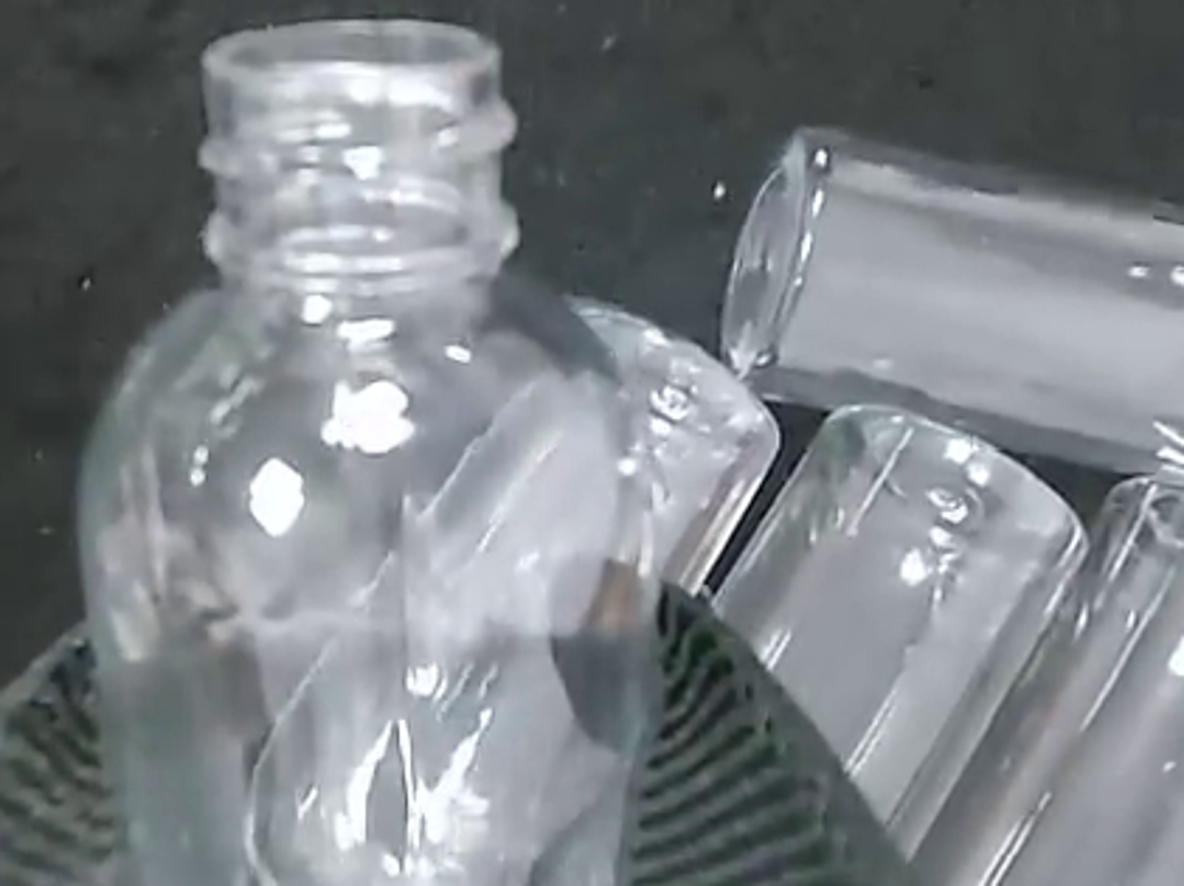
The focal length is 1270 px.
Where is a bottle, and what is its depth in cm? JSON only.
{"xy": [1081, 324], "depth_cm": 18.9}
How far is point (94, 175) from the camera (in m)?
0.215
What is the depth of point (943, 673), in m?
0.194
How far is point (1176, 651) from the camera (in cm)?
19.4
